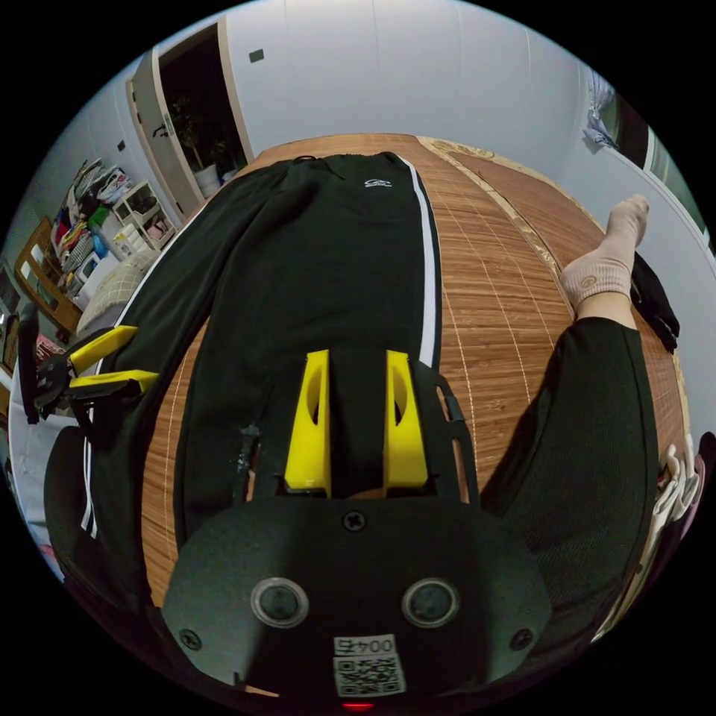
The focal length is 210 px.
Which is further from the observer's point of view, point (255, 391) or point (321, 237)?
point (321, 237)

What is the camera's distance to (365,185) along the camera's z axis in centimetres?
43.0

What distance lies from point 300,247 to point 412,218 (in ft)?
0.74

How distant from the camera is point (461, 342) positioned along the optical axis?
0.26m

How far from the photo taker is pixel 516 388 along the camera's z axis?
0.23m

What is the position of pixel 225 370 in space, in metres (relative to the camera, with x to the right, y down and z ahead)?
(-0.173, 0.009, 0.237)

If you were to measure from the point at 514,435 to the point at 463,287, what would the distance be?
0.744 ft

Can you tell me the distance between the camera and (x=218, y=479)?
0.601ft

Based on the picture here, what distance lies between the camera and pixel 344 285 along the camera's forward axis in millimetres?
287

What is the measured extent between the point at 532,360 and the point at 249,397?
381 millimetres

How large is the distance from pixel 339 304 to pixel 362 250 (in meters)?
0.12

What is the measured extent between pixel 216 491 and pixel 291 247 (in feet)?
1.24

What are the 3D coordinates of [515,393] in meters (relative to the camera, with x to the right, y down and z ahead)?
(0.203, 0.039, 0.225)

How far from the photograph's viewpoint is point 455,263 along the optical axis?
0.32 metres

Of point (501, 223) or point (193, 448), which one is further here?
point (501, 223)

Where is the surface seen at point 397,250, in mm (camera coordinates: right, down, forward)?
(62, -186, 314)

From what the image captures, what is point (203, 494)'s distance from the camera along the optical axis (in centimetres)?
17.5

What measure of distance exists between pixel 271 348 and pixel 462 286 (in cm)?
29.5

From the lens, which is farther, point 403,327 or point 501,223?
point 501,223

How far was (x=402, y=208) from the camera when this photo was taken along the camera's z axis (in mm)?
369

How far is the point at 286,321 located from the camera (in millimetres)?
265
